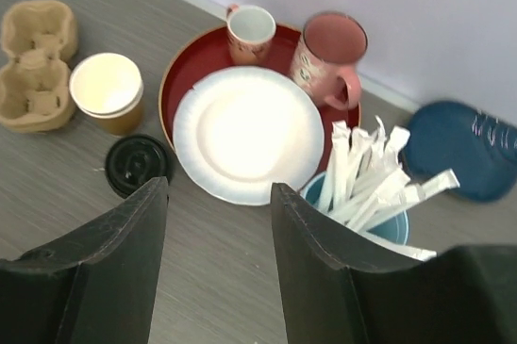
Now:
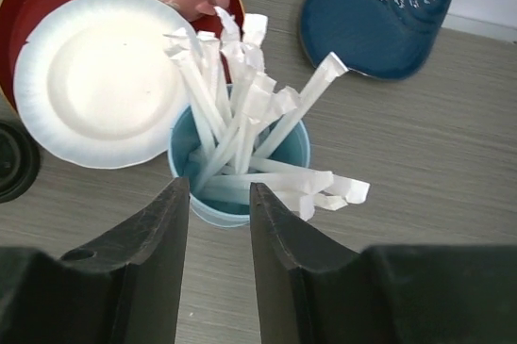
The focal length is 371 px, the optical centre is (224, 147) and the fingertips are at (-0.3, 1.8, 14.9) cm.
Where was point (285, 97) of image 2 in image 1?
[411, 191]
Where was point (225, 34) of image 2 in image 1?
[377, 136]
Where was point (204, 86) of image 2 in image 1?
[345, 165]
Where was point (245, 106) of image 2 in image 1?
[379, 188]
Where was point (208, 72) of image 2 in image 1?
[352, 156]
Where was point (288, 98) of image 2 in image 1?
[414, 192]
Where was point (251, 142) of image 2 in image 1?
[370, 214]
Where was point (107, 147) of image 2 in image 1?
[230, 184]
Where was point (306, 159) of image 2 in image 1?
[402, 241]
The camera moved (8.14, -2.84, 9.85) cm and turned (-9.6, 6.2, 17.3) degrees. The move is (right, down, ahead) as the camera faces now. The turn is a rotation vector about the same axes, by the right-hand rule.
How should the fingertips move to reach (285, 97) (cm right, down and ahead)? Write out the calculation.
Same point in image 1: (411, 191)
Lens distortion: small
With the camera's turn undone = (411, 191) rotated by (9.6, -6.2, -17.3) degrees = (360, 80)
Shift in x = 360 - 285 = 75 px
Pixels from centre = 360 - 224 = 136 px
Depth = (focal length * move right - pixels from centre * move ahead) / shift = (371 * 8.14 - 136 * 9.85) / 75 = (3019.94 - 1339.6) / 75 = 1680.34 / 75 = 22.4 cm
Right of the camera = (x - centre x) * depth / focal length = (285 - 224) * 22.4 / 371 = 3.7 cm
Down from the camera = (y - centre y) * depth / focal length = (97 - 147) * 22.4 / 371 = -3.0 cm
Offset = (right, down, depth) - fingertips = (3.7, -3.0, 22.4) - (-0.3, 1.8, 14.9) = (4.0, -4.8, 7.5) cm
Between the fingers? no
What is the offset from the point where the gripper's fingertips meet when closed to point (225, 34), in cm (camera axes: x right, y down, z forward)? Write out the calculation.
Same point in image 1: (377, 136)
Lens distortion: small
With the camera's turn undone = (377, 136) rotated by (9.6, -6.2, -17.3) degrees = (317, 36)
Shift in x = 317 - 225 = 92 px
Pixels from centre = 317 - 224 = 93 px
Depth = (focal length * move right - pixels from centre * move ahead) / shift = (371 * 8.14 - 93 * 9.85) / 92 = (3019.94 - 916.05) / 92 = 2103.89 / 92 = 22.9 cm
Right of the camera = (x - centre x) * depth / focal length = (225 - 224) * 22.9 / 371 = 0.1 cm
Down from the camera = (y - centre y) * depth / focal length = (34 - 147) * 22.9 / 371 = -7.0 cm
Offset = (right, down, depth) - fingertips = (0.1, -7.0, 22.9) - (-0.3, 1.8, 14.9) = (0.4, -8.8, 8.0) cm
Between the fingers? no
